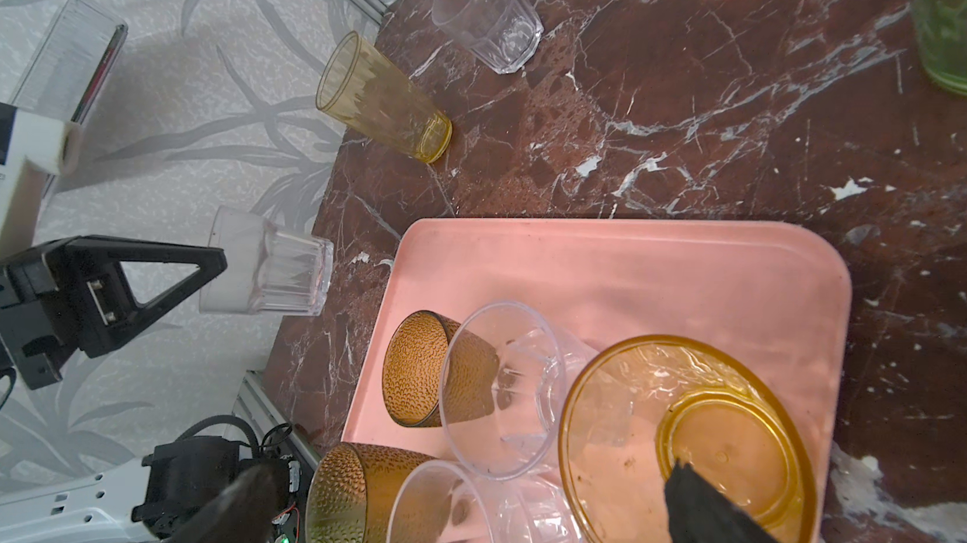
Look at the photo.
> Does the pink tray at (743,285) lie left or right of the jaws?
right
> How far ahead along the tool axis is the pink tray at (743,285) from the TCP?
12.5 centimeters
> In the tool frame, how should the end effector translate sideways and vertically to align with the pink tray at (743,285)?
right by 15.5 centimeters, then down by 2.2 centimeters
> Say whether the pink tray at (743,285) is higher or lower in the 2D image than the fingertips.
higher
